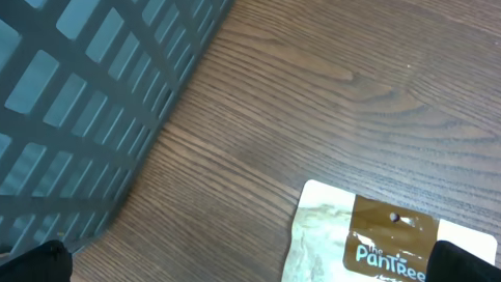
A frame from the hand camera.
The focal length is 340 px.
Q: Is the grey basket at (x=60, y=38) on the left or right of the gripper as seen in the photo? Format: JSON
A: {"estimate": "left"}
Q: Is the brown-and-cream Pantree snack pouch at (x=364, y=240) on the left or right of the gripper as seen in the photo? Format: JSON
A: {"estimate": "right"}
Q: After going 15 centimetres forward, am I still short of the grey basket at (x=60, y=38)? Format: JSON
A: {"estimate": false}
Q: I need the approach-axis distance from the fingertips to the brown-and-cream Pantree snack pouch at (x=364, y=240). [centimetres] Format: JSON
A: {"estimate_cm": 13.3}
